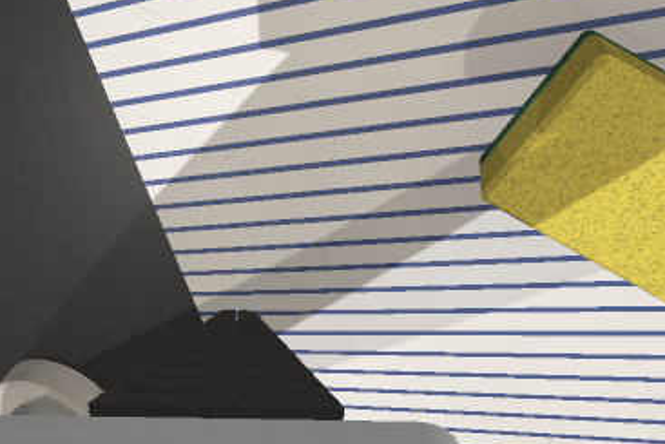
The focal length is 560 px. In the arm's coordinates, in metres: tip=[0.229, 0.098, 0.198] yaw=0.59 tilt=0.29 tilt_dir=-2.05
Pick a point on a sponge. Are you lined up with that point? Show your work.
Sponge: at (633, 176)
Going straight down, the gripper lands at: (317, 156)
Offset right in the picture ≈ 0.113 m
Offset up in the picture ≈ 0.027 m, ignoring height (the point only appears below the landing spot because of the viewpoint)
Picture right, in the arm's axes = (cos(yaw), sin(yaw)) = (cos(0.59), sin(0.59)) = (0.831, 0.556)
Picture up, in the arm's axes = (-sin(yaw), cos(yaw)) = (-0.556, 0.831)
Move = offset right × picture right + offset up × picture up = 0.113 × (0.831, 0.556) + 0.027 × (-0.556, 0.831) = (0.079, 0.085) m
Target = tip + move = (0.229, 0.098) + (0.079, 0.085) = (0.308, 0.183) m
Distance to move = √(0.079² + 0.085²) = 0.116 m
Lined up (within 0.02 m)? 0.116 ≥ 0.02, so no
